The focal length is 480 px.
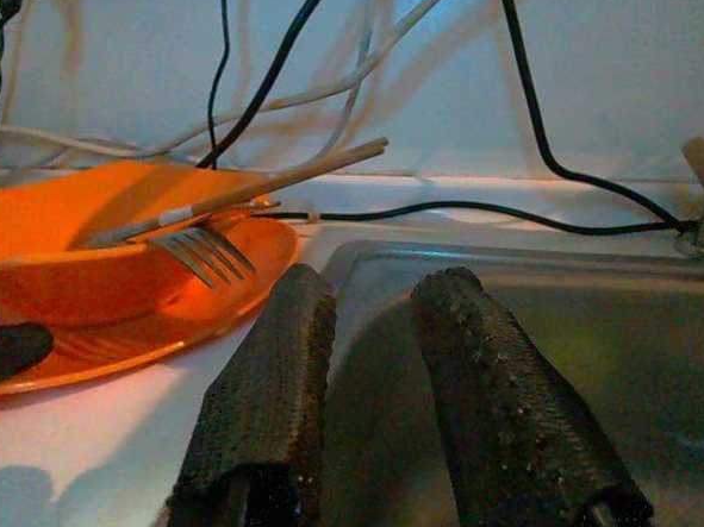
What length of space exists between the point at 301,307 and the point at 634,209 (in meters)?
0.356

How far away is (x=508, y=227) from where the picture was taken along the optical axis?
378 millimetres

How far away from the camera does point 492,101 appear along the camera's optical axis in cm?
35.3

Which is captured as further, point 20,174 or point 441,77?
point 20,174

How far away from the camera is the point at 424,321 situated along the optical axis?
9.6cm

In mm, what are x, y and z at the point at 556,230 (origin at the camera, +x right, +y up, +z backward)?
(159, 26, -369)

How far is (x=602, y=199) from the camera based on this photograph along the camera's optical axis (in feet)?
1.182

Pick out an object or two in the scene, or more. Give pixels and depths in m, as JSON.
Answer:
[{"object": "fork", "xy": [201, 250], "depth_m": 0.225}]

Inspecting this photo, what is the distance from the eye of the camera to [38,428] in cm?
18.6

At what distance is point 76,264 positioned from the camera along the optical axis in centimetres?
20.0

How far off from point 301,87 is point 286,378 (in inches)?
13.61

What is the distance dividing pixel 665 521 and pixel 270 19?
449mm

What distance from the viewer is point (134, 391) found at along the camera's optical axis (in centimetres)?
20.6

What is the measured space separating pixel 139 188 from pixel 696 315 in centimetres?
38.4

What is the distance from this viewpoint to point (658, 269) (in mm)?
309

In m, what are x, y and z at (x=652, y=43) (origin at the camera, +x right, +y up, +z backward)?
(0.199, 0.147, -0.312)

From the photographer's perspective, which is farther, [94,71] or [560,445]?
[94,71]
